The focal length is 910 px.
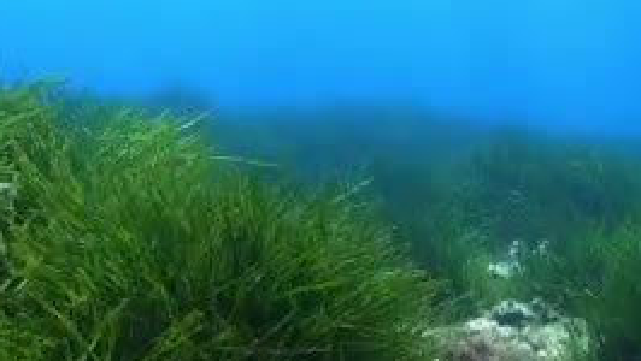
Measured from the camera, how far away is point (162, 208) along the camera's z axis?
2.81 meters

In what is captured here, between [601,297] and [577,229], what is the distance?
2.72 m

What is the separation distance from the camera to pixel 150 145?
13.0 feet

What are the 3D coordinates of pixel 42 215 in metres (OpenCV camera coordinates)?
(-0.95, 0.12, 3.17)

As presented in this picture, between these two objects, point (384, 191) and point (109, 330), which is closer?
point (109, 330)

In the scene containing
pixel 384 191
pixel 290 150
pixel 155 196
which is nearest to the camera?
pixel 155 196

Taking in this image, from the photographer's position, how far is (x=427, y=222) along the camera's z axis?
6.27m

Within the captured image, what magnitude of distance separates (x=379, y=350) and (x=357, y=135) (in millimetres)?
10690

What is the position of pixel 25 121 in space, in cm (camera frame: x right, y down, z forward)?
(-125, -25, 388)

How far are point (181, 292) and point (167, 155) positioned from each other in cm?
129

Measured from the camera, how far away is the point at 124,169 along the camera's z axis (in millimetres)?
3361

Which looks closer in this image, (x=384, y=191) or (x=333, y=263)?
(x=333, y=263)

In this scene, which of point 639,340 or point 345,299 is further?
point 639,340

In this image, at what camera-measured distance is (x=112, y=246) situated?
8.66ft

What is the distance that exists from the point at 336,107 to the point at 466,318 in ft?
45.0

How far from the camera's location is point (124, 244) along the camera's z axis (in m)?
2.64

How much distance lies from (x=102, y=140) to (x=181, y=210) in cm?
148

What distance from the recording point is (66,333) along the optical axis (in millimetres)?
2456

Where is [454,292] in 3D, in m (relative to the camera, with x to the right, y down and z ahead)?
(0.79, 0.65, 5.47)

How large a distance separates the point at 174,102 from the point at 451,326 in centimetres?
896

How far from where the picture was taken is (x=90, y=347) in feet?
7.34

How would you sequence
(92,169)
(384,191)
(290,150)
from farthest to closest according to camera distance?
(290,150), (384,191), (92,169)

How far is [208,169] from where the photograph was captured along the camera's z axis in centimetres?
383
